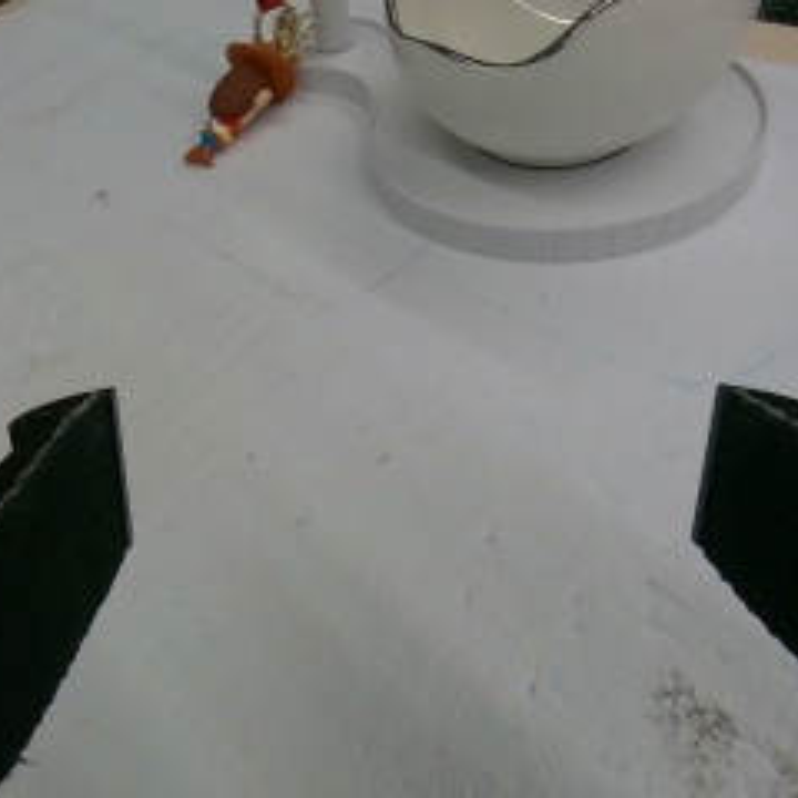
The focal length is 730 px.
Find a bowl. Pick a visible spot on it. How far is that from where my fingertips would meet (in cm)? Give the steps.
Where the fingertips would meet: pixel (392, 440), depth ~ 11.2 cm
Bowl: pixel (560, 78), depth ~ 23.4 cm
Ahead = object depth - fingertip depth = 23.4 - 11.2 = 12.2 cm
Right of the fingertips ~ 6.4 cm
Down from the fingertips ~ -11.1 cm
Straight-line distance = sqrt(ahead**2 + right**2 + down**2) = sqrt(12.2**2 + 6.4**2 + (-11.1)**2) = 17.7 cm
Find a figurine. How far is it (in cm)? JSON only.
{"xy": [237, 91], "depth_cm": 36.2}
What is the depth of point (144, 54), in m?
0.465
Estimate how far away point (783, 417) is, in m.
0.084
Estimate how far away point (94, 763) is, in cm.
18.3
